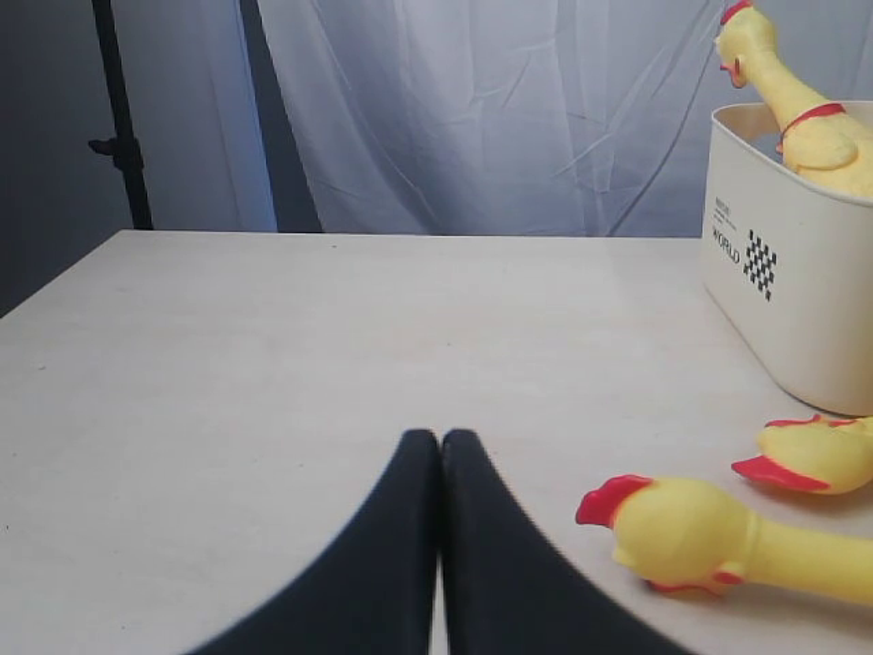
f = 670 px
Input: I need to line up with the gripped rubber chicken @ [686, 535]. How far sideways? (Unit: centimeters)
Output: 10.7 centimeters to the right
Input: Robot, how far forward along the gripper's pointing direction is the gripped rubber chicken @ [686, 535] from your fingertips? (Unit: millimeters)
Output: 138 millimeters
